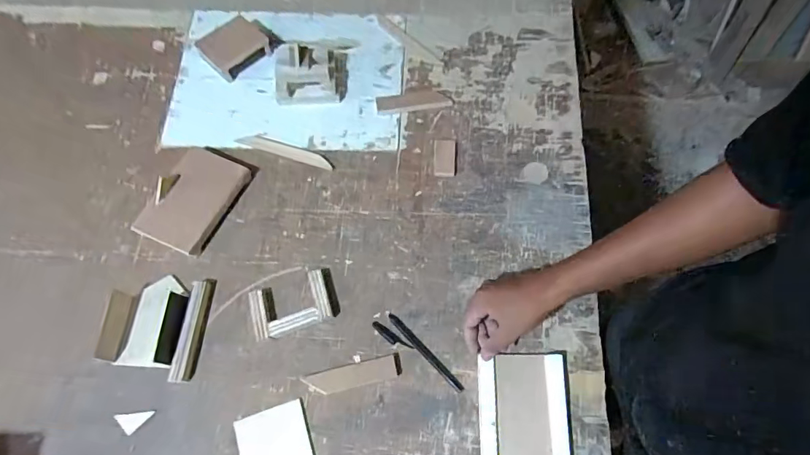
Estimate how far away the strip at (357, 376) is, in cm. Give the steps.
Edge pixels: (308, 388), (400, 364)
Actual span ≈ 12.2 cm
Span in the image = √((400 - 308)² + (388 - 364)²) = 95 px
Focal length ≈ 450 px
Depth = focal length · actual span / span in the image = 450 · 12.2 / 95 = 57.8 cm
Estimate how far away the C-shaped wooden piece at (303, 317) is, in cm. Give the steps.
Edge pixels: (251, 319), (335, 290)
Actual span ≈ 12.0 cm
Span in the image = √((335 - 251)² + (319 - 290)²) = 89 px
Depth = focal length · actual span / span in the image = 450 · 12.0 / 89 = 60.7 cm
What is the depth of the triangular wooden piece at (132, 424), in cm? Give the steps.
Edge pixels: (113, 418), (155, 413)
Actual span ≈ 5.2 cm
Span in the image = √((155 - 113)² + (418 - 413)²) = 42 px
Depth = focal length · actual span / span in the image = 450 · 5.2 / 42 = 55.7 cm
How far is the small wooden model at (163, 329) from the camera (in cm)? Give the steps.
Edge pixels: (197, 281), (172, 382)
Actual span ≈ 13.6 cm
Span in the image = √((197 - 172)² + (382 - 281)²) = 104 px
Depth = focal length · actual span / span in the image = 450 · 13.6 / 104 = 58.8 cm
